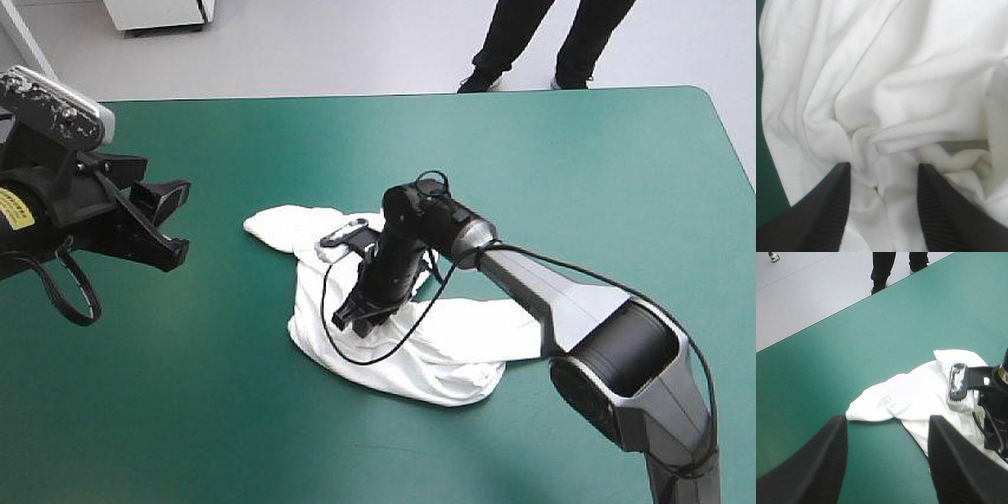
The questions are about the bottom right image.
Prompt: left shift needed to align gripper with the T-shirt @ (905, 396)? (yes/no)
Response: no

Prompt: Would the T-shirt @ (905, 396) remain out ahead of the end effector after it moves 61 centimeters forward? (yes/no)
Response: no

